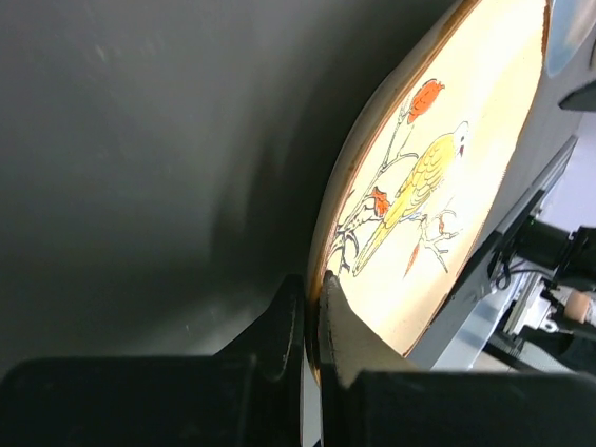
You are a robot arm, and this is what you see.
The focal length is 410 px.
Operator: How far away from the viewer does the point at (470,107) sit? Round it. Reply in plain English.
Robot: About 19 centimetres from the camera.
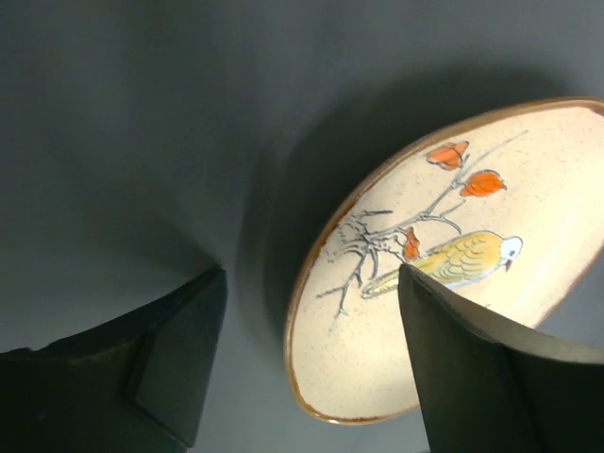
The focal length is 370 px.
Operator: How far away from the viewer does the point at (370,295) sit? Round it. Reply in plain English.
Robot: About 18 centimetres from the camera.
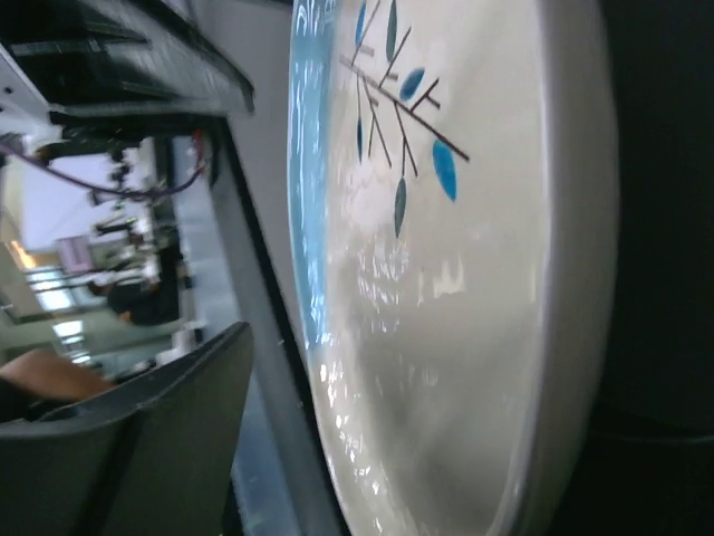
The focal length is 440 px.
Operator: How far away from the viewer does the point at (661,252) sit? Round it. Reply in plain English.
Robot: About 8 centimetres from the camera.
